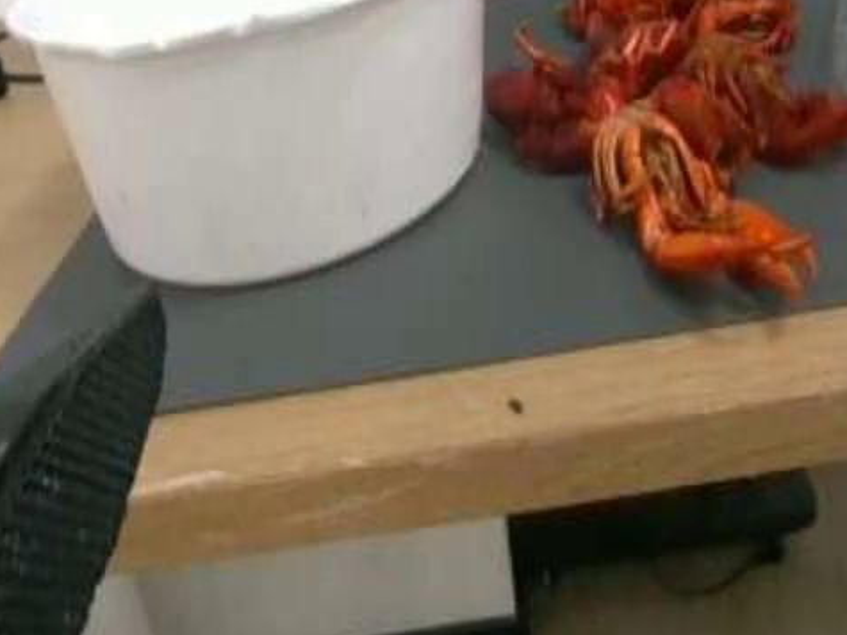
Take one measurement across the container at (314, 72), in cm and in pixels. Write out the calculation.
Real size ≈ 17.7 cm
Opposite edges: (74, 153), (482, 17)
Size in pixels = √((482 − 74)² + (153 − 17)²) = 430 px
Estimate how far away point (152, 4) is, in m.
0.48
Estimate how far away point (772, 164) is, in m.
0.37
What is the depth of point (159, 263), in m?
0.37
